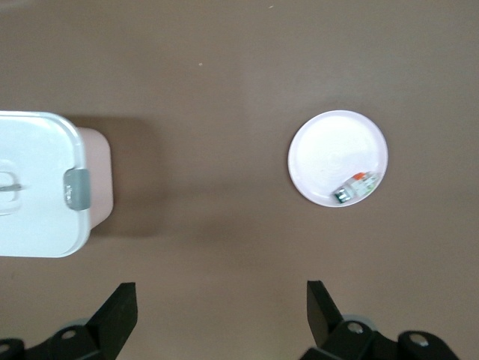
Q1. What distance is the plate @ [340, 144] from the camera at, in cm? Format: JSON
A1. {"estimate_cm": 56.0}

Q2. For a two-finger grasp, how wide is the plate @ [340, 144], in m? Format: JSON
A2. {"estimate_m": 0.188}

